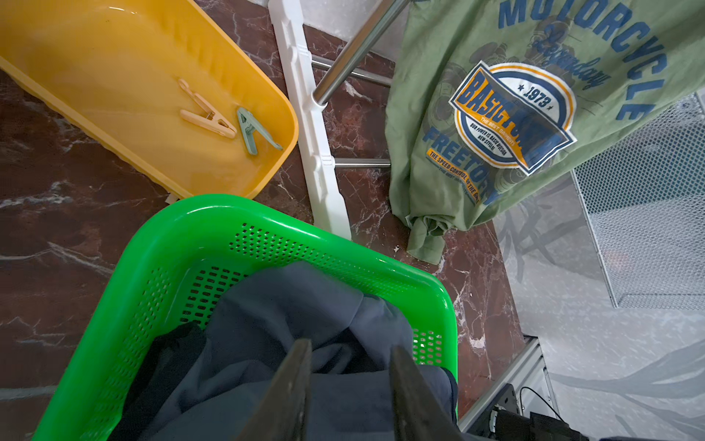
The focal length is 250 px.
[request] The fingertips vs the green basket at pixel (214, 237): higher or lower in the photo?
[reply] lower
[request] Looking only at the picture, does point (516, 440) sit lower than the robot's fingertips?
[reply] yes
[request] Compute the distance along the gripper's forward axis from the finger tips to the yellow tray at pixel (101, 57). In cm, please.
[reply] around 23.3 cm
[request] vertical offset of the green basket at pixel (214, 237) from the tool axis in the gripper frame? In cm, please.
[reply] down by 3.6 cm
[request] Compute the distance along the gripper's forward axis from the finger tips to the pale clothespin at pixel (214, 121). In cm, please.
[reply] around 24.8 cm
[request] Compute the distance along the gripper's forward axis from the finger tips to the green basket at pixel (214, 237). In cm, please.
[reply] around 14.5 cm
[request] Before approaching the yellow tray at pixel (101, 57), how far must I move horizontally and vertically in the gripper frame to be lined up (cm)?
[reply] left by 25.5 cm, up by 11.2 cm
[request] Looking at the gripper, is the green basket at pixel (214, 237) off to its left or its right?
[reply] left
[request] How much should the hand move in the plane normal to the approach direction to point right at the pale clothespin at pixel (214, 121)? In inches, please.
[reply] left by 6.4 in, up by 2.1 in
